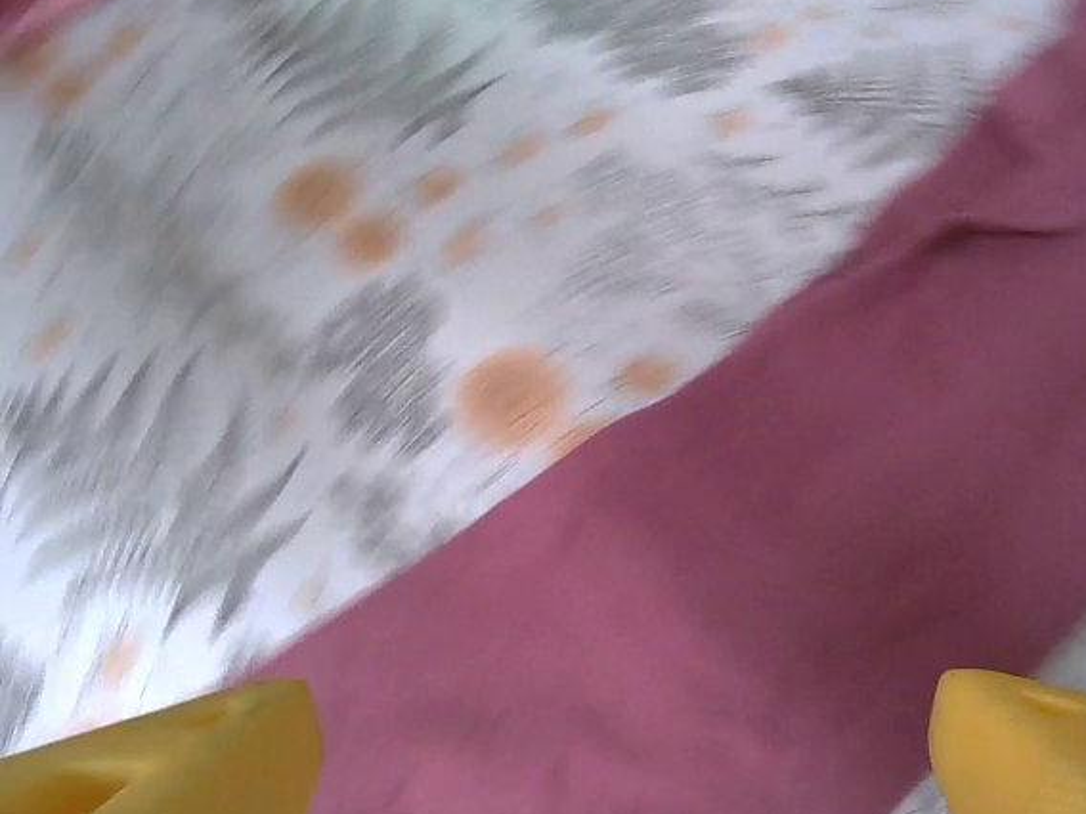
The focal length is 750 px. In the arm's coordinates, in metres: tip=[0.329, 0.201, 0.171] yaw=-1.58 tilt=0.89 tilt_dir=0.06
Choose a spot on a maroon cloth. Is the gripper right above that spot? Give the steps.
Maroon cloth: at (656, 677)
Where the gripper would land: (666, 757)
Gap right in the image ≈ -0.002 m
Gap up in the image ≈ 0.024 m
Image right, in the arm's axes = (cos(yaw), sin(yaw)) = (cos(-1.58), sin(-1.58)) = (-0.009, -1.000)
Image up, in the arm's axes = (-sin(yaw), cos(yaw)) = (1.000, -0.009)
Move = gap right × image right + gap up × image up = -0.002 × (-0.009, -1.000) + 0.024 × (1.000, -0.009) = (0.024, 0.002) m
New position = tip + move = (0.329, 0.201) + (0.024, 0.002) = (0.353, 0.203) m
Length of the move = √(0.024² + 0.002²) = 0.024 m
Lined up (within 0.02 m)? 0.024 ≥ 0.02, so no
